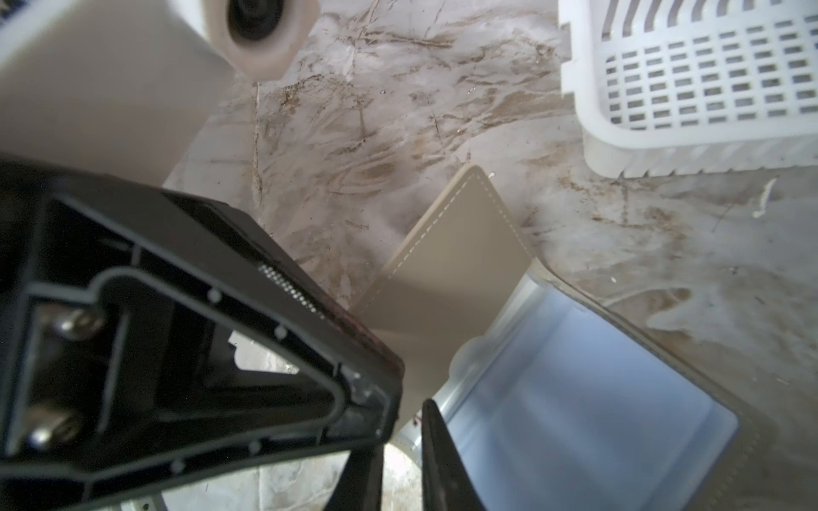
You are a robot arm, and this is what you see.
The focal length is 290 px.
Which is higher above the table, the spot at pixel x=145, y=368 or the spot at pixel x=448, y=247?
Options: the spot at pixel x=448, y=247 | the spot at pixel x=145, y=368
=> the spot at pixel x=145, y=368
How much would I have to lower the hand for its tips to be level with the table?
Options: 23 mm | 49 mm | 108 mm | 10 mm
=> 49 mm
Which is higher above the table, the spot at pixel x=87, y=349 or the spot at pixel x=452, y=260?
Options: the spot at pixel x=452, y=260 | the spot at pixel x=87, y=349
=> the spot at pixel x=87, y=349
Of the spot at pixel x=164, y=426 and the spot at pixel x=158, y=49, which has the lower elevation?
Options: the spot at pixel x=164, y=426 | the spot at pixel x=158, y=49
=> the spot at pixel x=164, y=426
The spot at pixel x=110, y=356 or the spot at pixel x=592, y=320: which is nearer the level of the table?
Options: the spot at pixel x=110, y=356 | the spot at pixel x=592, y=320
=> the spot at pixel x=592, y=320
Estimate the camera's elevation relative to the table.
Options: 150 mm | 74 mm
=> 150 mm
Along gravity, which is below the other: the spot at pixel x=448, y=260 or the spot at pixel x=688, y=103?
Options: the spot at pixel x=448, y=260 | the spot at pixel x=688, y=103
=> the spot at pixel x=688, y=103
